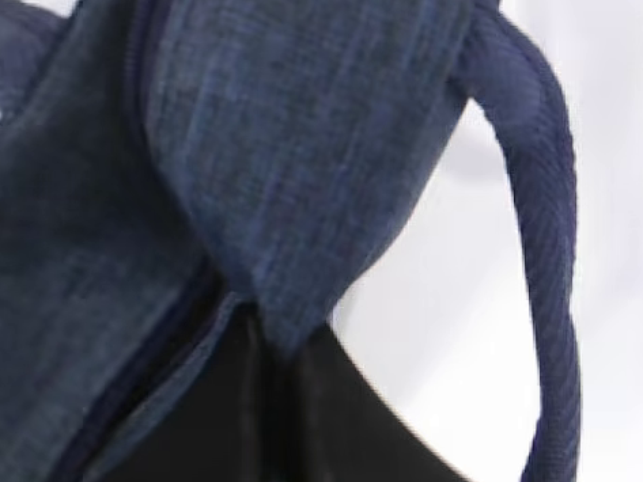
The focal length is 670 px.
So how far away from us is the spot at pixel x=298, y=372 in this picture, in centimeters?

Approx. 9.4 cm.

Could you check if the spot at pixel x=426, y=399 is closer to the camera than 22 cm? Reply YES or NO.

NO.

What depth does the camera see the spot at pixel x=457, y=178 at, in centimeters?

Approx. 32.3 cm.

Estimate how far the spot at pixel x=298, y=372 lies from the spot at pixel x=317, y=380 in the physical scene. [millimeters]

Approx. 5 mm.

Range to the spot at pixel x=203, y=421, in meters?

Approx. 0.081 m.

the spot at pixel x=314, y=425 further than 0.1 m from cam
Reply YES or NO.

NO.

